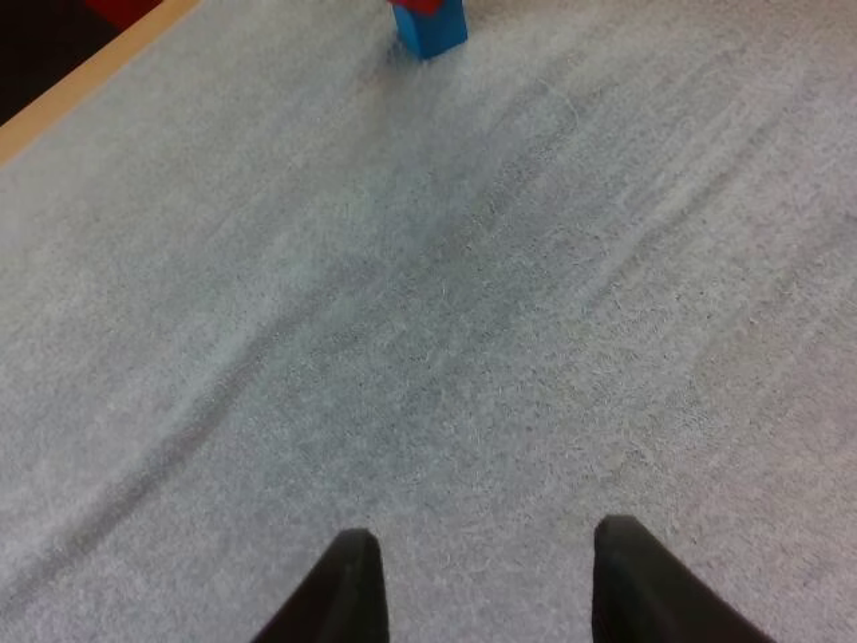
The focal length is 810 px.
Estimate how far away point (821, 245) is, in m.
0.457
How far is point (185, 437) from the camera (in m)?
0.462
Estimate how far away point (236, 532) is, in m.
0.429
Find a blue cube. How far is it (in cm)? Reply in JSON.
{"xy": [430, 36], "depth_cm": 57.4}
